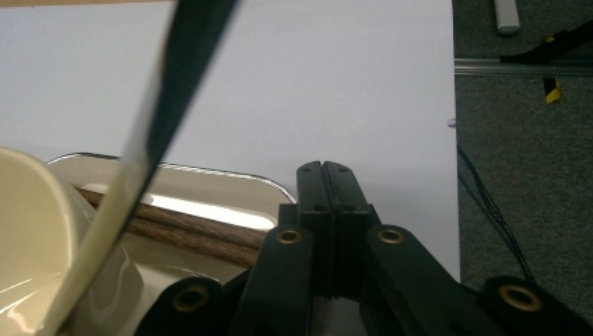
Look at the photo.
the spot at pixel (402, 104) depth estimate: 16.0 centimetres
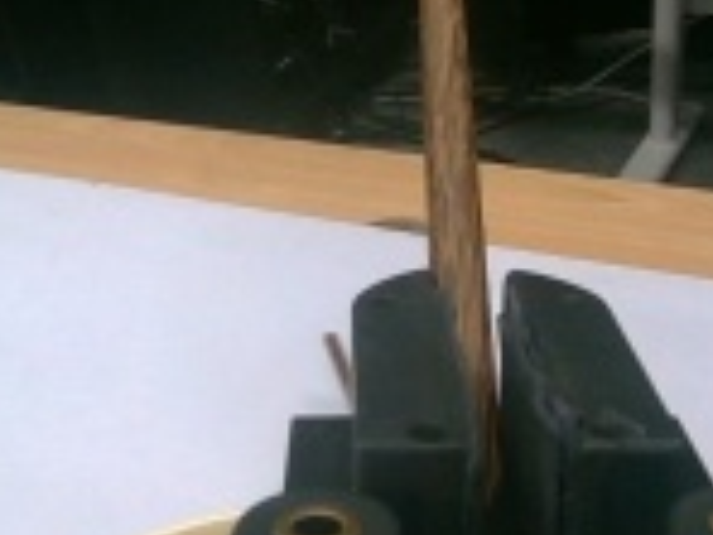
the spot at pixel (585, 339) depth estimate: 9.1 centimetres
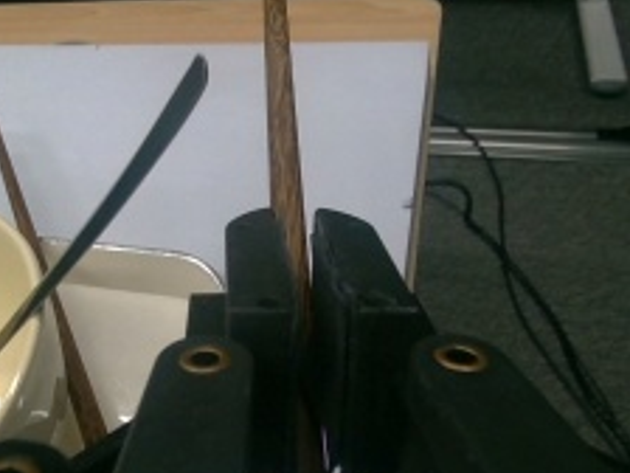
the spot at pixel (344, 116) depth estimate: 30.0 centimetres
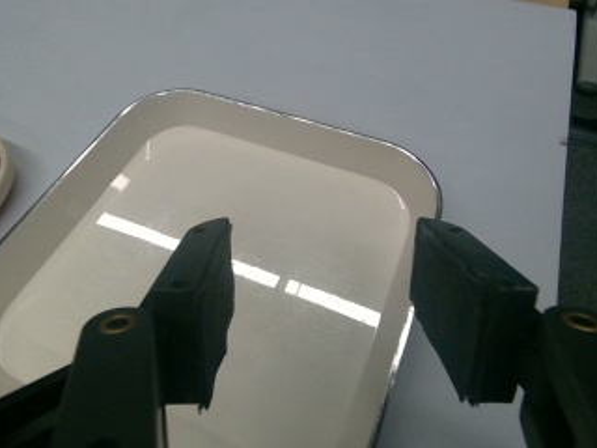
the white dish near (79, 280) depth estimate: 16.3 centimetres
